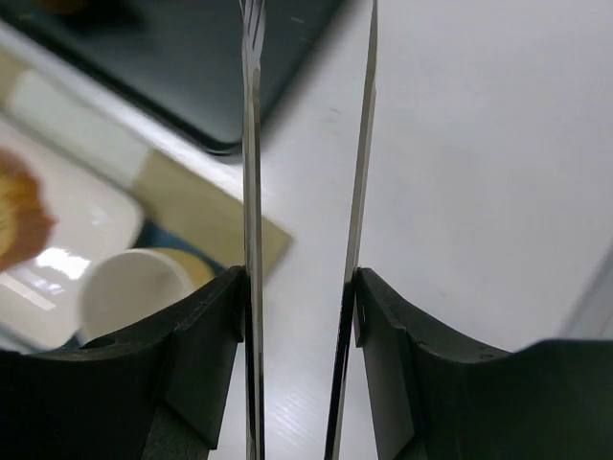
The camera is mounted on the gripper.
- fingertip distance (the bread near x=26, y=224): 30 centimeters.
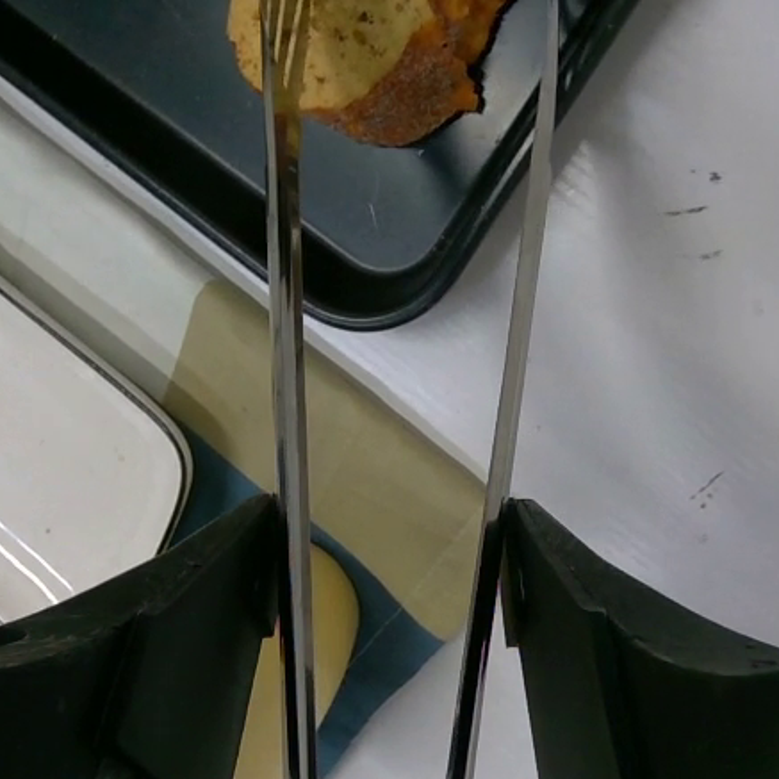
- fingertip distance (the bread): 13 centimeters.
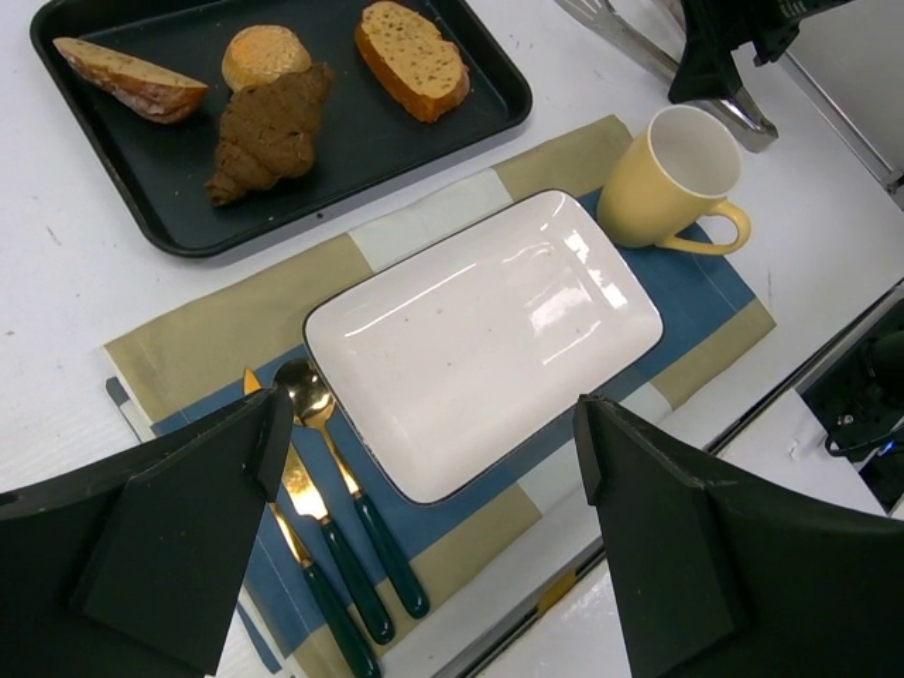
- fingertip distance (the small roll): 38 centimeters.
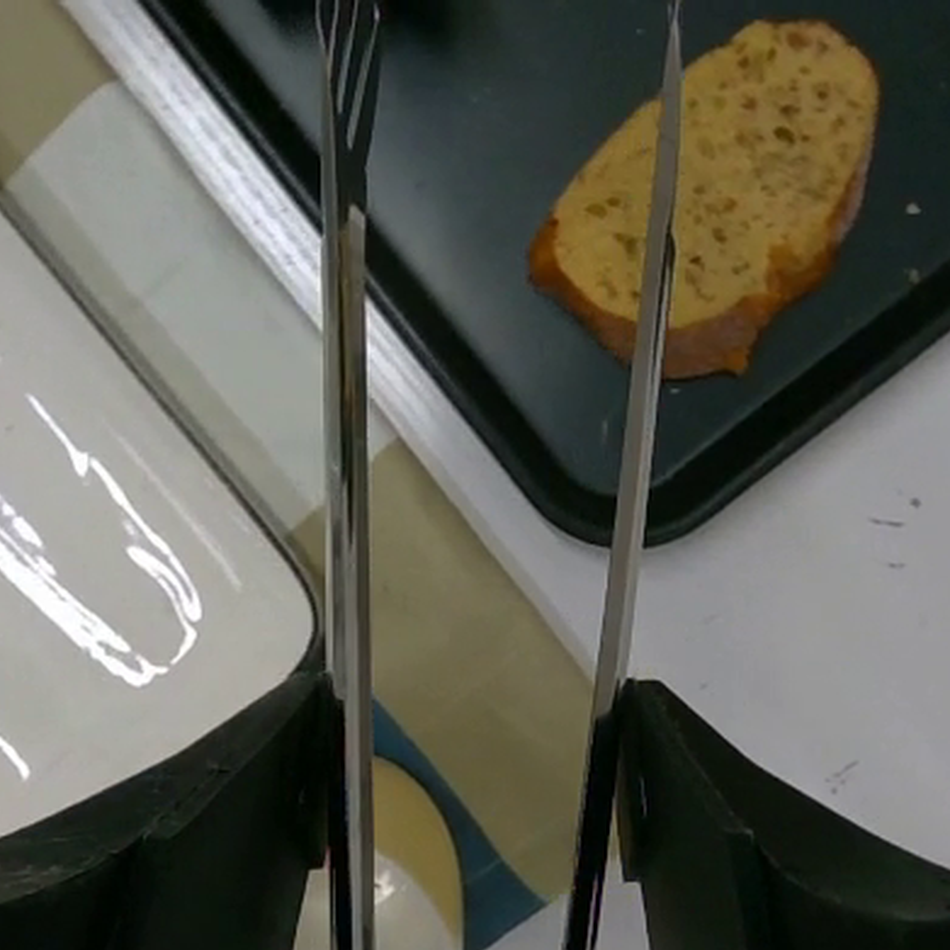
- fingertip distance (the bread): 22 centimeters.
